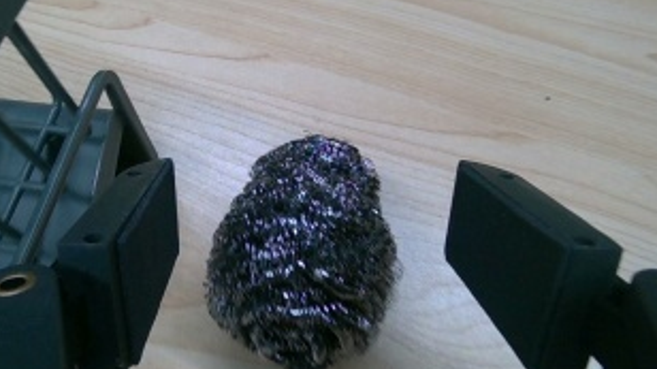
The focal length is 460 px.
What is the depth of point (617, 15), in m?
0.206
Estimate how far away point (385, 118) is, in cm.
19.1
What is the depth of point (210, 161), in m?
0.188
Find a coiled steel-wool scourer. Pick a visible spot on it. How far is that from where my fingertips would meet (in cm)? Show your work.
Where the fingertips would meet: pixel (310, 212), depth ≈ 11.2 cm
Coiled steel-wool scourer: pixel (301, 271), depth ≈ 11.3 cm
Ahead = object depth - fingertip depth = 11.3 - 11.2 = 0.1 cm
Right of the fingertips ≈ -0.2 cm
Down from the fingertips ≈ 1.5 cm
Total distance = sqrt(ahead^2 + right^2 + down^2) = sqrt(0.1^2 + (-0.2)^2 + 1.5^2) = 1.5 cm
